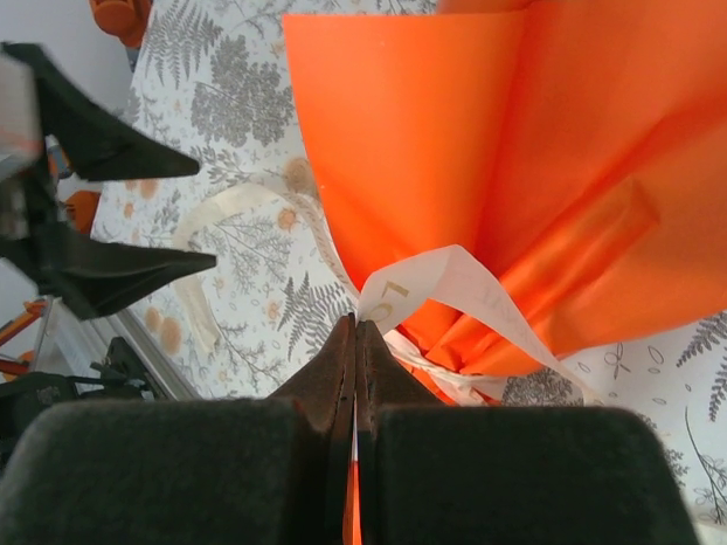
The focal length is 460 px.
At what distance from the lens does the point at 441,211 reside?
204mm

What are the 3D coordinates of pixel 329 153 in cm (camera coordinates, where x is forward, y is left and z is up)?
(20.3, 1.5, 5.3)

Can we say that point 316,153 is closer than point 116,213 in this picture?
Yes

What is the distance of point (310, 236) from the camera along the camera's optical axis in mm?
381

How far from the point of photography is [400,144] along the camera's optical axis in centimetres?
18.4

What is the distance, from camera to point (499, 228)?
236mm

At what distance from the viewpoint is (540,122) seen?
8.70 inches

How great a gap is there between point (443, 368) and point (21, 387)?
392mm

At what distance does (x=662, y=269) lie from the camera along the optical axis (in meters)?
0.184

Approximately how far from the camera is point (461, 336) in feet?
0.816

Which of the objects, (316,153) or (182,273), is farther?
(182,273)

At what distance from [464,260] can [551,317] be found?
0.250 ft

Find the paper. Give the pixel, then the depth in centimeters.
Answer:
(455, 143), 18.6 centimeters

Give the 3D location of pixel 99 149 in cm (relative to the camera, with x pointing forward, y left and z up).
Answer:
(27.0, 15.7, 7.3)

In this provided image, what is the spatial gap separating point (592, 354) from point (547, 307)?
0.063 metres

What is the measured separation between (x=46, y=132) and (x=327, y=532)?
0.274m

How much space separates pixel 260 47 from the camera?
422 millimetres

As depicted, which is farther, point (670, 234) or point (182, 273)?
point (182, 273)
